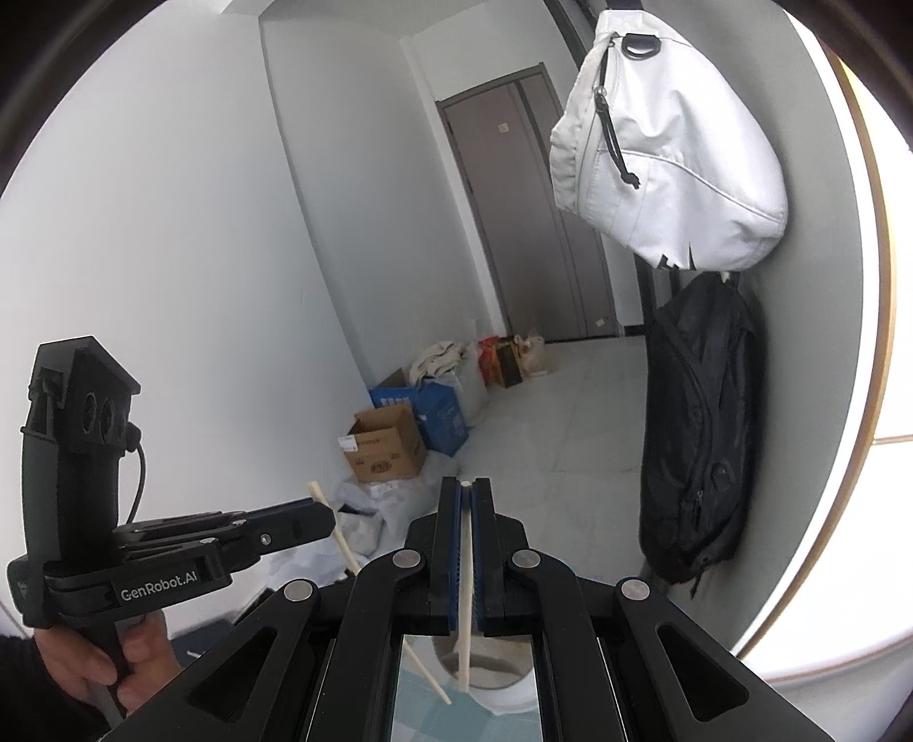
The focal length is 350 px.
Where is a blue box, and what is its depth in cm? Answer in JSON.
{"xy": [435, 408], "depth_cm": 146.3}
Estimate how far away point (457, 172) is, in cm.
216.0
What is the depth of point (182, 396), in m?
0.798
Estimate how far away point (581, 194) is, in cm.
27.2
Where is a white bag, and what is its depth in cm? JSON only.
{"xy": [686, 186], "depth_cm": 21.0}
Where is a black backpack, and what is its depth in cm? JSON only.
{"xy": [702, 343], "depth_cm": 32.5}
